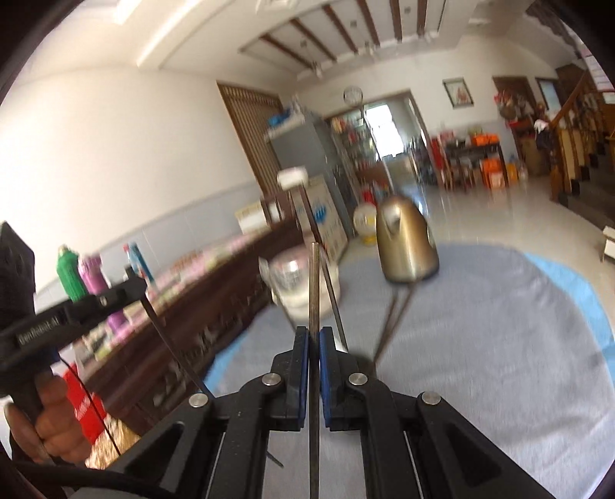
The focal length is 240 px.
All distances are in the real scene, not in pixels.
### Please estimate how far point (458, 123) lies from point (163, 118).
Roughly 453 cm

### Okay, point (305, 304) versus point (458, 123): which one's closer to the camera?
Point (305, 304)

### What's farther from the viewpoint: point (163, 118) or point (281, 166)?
Point (281, 166)

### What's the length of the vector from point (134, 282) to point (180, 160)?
Roughly 197 cm

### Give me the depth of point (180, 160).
Roughly 160 cm

